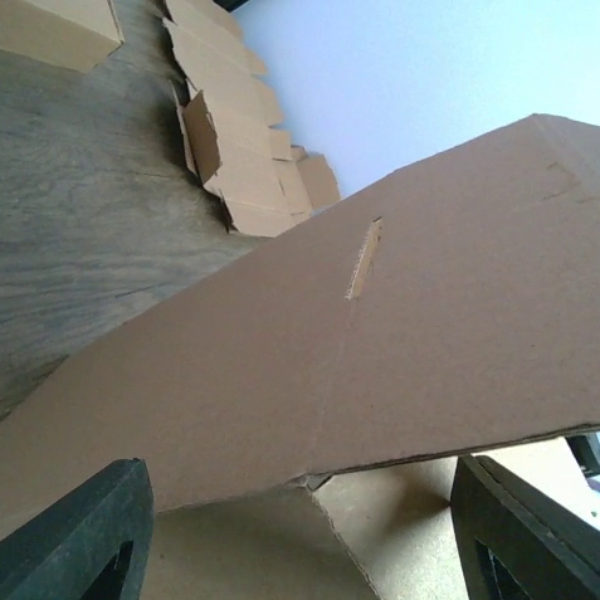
Compared with the cardboard at (72, 34), the box at (497, 296) sits to the right in the photo.
In terms of distance from the viewer, the cardboard at (72, 34) is, compared with the box at (497, 296), farther.
Sliding the box at (497, 296) over to the cardboard at (72, 34) would move it in the image in this vertical direction: up.
